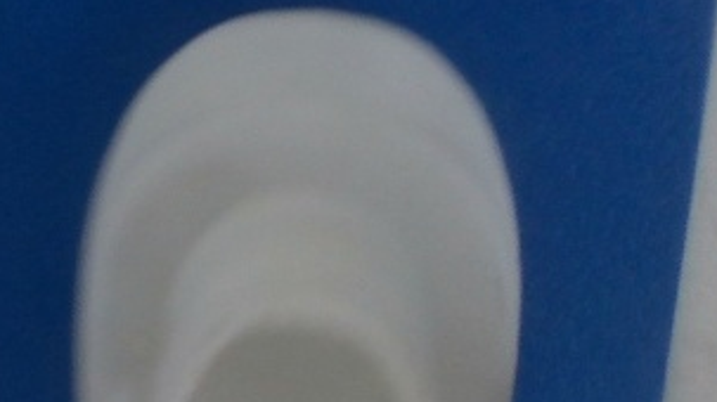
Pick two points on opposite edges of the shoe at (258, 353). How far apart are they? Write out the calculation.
Real span ≈ 6.2 cm
Endpoints: (80, 352), (515, 356)
Span in pixels = √((515 - 80)² + (356 - 352)²) = 435 px
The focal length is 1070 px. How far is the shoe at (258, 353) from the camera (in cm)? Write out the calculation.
Distance = focal length · real span / span in pixels = 1070 · 6.2 / 435 = 15.3 cm
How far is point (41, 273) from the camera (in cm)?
15.4
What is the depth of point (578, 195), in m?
0.140
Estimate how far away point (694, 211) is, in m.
0.139
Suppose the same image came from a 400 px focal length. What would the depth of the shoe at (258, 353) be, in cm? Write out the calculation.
Distance = focal length · real span / span in pixels = 400 · 6.2 / 435 = 5.7 cm
